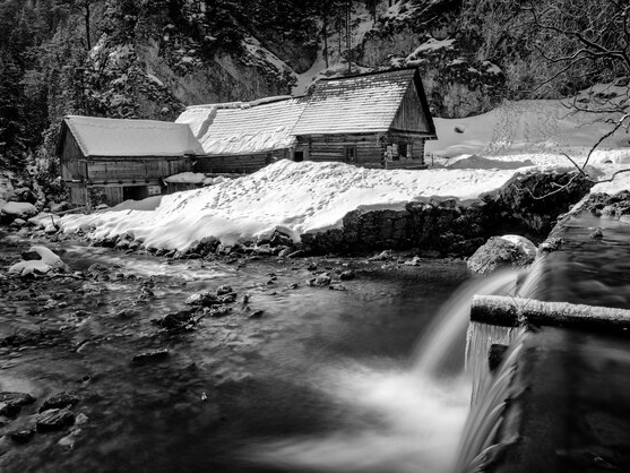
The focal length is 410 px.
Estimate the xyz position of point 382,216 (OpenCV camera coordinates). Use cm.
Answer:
(304, -89, 1861)

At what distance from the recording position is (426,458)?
569 centimetres

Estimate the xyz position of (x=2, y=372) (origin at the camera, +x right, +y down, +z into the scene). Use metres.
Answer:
(-6.08, 2.65, 8.04)

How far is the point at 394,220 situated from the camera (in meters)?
18.6

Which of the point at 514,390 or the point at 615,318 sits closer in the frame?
the point at 514,390

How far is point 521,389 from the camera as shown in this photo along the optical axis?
354cm

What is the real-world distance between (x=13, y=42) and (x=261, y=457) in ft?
247

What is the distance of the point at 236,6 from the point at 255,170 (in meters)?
30.8

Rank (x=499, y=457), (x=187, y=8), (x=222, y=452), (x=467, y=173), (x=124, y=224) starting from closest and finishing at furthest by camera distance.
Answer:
(x=499, y=457) < (x=222, y=452) < (x=467, y=173) < (x=124, y=224) < (x=187, y=8)

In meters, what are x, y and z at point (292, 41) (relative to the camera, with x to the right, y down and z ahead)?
(-3.23, -27.76, 58.89)

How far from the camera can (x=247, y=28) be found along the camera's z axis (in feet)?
182

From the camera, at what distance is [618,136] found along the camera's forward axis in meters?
32.0

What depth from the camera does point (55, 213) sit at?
30.7 meters

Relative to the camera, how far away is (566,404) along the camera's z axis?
332 cm

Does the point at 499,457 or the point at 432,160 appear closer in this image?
the point at 499,457

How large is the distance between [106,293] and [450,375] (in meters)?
11.0

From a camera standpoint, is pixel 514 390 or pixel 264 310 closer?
pixel 514 390

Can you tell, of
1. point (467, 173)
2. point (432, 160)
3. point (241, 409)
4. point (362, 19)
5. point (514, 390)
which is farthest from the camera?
point (362, 19)

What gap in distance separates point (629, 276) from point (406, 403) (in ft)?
13.7

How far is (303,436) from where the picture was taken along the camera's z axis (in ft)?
20.5

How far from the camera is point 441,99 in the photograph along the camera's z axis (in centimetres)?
4271

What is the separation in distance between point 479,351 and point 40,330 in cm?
1019

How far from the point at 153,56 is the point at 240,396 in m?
47.2
